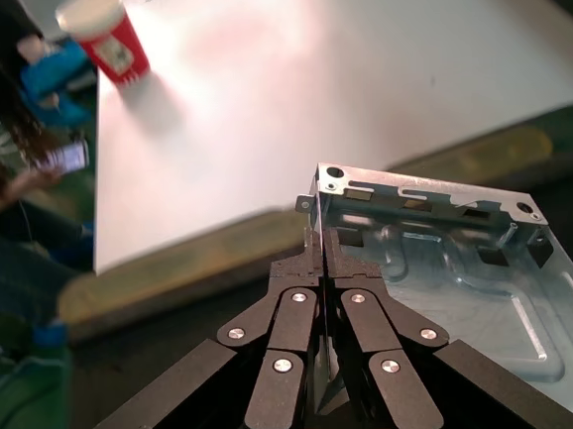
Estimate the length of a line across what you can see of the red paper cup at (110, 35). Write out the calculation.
Actual size ≈ 7.5 cm
Endpoints: (83, 48), (132, 26)
Size in pixels = sqrt((132 - 83)^2 + (48 - 26)^2) = 54 px
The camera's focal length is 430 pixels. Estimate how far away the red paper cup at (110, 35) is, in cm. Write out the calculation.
Distance = focal length * actual size / size in pixels = 430 * 7.5 / 54 = 59.7 cm
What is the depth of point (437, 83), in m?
0.50
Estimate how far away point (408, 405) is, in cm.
7.9
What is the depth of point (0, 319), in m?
1.55
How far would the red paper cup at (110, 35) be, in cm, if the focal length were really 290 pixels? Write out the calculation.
Distance = focal length * actual size / size in pixels = 290 * 7.5 / 54 = 40.3 cm
